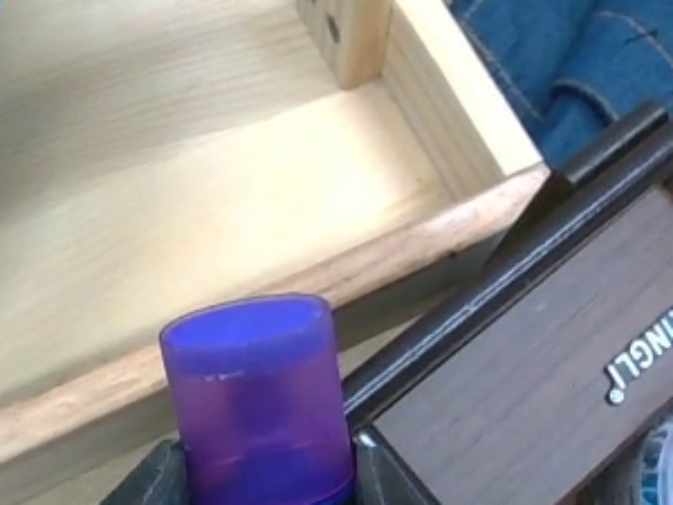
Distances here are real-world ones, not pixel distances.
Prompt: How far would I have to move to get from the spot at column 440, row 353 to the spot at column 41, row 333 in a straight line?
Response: Roughly 186 mm.

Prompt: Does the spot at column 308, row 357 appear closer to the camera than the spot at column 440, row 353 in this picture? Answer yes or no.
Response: yes

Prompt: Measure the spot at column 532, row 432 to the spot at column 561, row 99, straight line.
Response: Close to 193 mm.

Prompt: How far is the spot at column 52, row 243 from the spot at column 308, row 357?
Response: Estimated: 227 mm.

